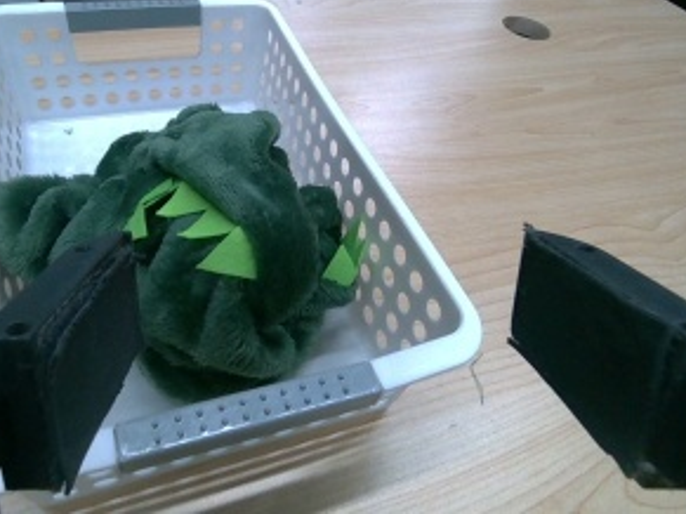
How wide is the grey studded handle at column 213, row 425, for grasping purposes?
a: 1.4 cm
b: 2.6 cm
a
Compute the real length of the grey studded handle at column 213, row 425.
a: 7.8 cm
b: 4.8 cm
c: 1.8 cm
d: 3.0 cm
a
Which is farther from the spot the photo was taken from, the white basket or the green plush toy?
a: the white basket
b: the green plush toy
a
